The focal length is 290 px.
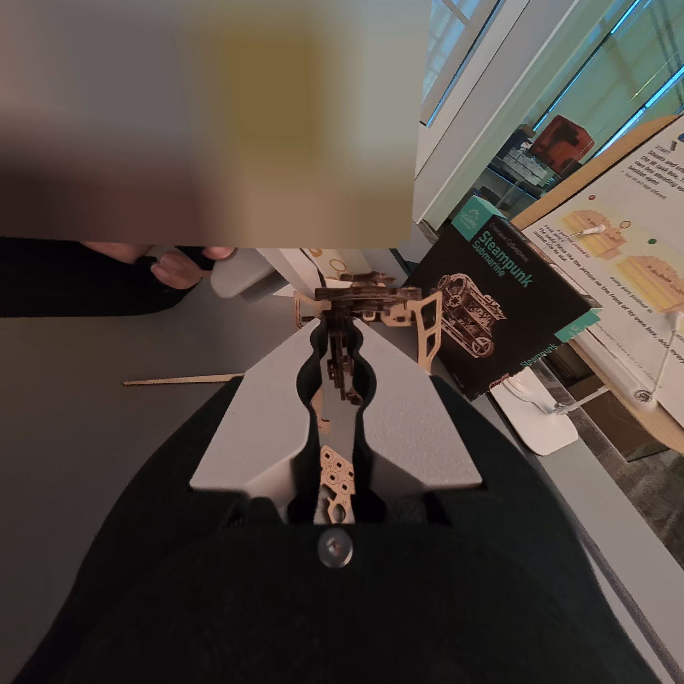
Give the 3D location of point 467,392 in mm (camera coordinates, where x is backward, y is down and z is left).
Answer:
(-384, 66, -164)

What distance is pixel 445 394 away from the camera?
0.088 meters

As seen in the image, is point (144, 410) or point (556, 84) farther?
point (556, 84)

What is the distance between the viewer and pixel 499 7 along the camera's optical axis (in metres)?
2.388

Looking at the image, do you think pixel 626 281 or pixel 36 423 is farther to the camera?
pixel 626 281

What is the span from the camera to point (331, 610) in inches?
1.69

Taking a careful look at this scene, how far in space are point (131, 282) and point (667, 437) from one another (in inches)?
20.08

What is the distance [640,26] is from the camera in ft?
9.676

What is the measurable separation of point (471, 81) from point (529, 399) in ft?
11.457

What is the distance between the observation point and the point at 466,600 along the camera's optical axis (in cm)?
4.4

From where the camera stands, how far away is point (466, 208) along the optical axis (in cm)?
37.1

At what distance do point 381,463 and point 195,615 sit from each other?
42mm

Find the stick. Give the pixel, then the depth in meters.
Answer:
(180, 380), 0.224 meters

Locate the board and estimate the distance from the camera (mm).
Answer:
[630, 282], 325 mm

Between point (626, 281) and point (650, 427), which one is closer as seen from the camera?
point (650, 427)

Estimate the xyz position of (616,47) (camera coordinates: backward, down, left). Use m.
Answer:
(-3.030, -3.010, -2.802)

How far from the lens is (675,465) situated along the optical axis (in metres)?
2.460

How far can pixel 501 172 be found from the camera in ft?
10.672

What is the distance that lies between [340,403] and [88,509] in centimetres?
19.1
